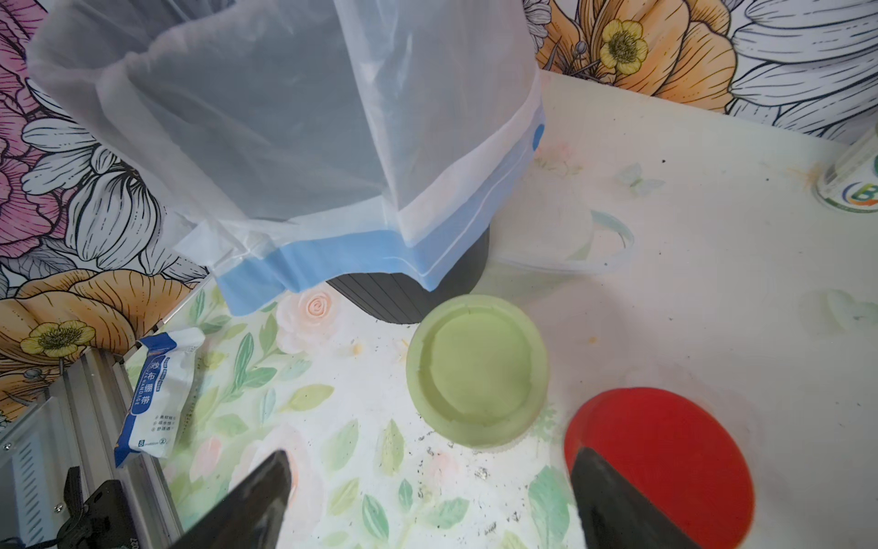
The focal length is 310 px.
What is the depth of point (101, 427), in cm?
38.0
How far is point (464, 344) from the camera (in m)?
0.18
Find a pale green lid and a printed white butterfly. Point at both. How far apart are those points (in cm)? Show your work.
Pale green lid: at (477, 364), depth ≈ 17.0 cm
Printed white butterfly: at (641, 185), depth ≈ 34.0 cm
Gap in the image plane ≈ 25.3 cm
Depth gap = 34.0 - 17.0 = 17.0 cm
Straight-line distance = sqrt(gap in the image plane^2 + depth gap^2) = sqrt(25.3^2 + 17.0^2) = 30.5 cm
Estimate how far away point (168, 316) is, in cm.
44.8
